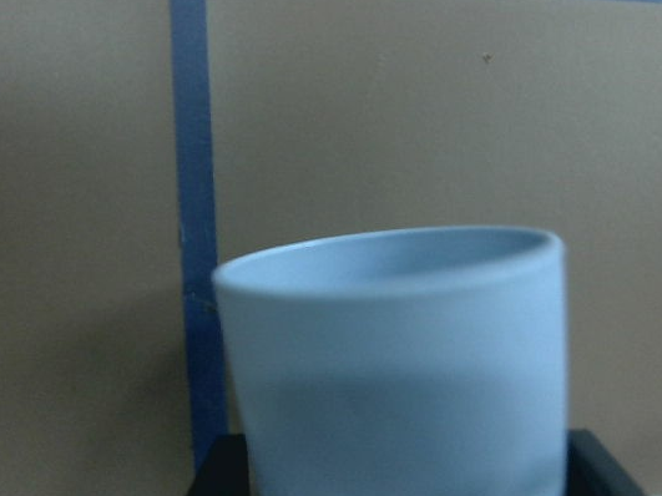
Find the distance between point (618, 471) and the camera. [cm]

12.3 cm

Find the distance between point (368, 100) and the camera. [cm]

17.4 cm

Find the distance between point (484, 76) and the camera. [cm]

18.2 cm

Find the distance between point (414, 420) and the camera. [cm]

11.7 cm

